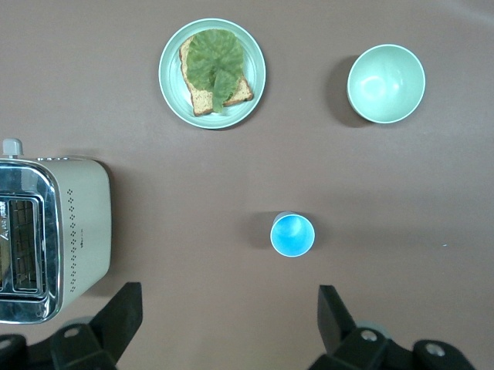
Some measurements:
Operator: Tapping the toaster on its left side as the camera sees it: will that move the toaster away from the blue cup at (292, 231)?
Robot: no
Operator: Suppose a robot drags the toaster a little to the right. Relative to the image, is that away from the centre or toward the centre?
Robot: toward the centre
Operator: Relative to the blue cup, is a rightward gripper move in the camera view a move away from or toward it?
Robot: toward
